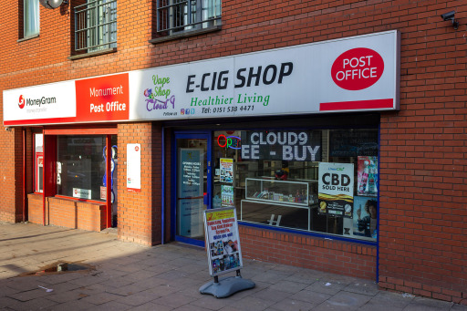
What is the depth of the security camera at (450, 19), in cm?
512.9
